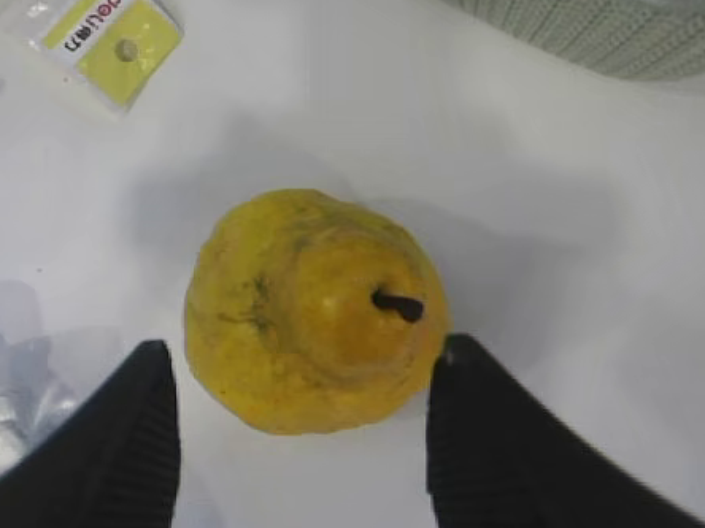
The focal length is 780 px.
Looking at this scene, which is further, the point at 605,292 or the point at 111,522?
the point at 605,292

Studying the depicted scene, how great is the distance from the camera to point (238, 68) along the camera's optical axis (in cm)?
26.3

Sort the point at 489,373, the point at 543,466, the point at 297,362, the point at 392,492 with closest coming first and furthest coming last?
1. the point at 543,466
2. the point at 489,373
3. the point at 297,362
4. the point at 392,492

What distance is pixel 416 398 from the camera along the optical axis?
0.820 feet

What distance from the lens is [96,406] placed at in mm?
95

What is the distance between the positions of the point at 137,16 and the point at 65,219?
0.239 ft

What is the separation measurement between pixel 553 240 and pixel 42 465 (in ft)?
0.662

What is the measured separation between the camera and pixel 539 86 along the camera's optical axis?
26.3 centimetres

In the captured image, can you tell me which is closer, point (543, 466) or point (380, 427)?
point (543, 466)

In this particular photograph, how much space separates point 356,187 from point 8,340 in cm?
12.4

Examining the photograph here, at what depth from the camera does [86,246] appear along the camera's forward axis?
0.255 meters

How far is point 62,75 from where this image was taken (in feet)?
0.861

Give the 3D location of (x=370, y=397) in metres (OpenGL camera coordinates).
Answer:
(0.004, -0.034, -0.202)

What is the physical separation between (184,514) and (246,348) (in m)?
0.079

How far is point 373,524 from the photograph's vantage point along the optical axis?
0.805 feet

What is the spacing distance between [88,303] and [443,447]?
17.2 cm

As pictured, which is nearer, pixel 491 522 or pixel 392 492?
pixel 491 522

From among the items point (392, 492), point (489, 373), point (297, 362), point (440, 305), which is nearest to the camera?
point (489, 373)

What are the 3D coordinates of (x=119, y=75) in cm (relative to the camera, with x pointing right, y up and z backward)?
(-7.9, 6.4, -25.6)

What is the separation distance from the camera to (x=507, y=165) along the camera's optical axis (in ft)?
0.853

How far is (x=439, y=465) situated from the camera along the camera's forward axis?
0.378 feet

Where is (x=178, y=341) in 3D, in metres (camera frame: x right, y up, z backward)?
(-0.056, -0.025, -0.252)

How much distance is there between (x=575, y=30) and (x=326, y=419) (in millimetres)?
129
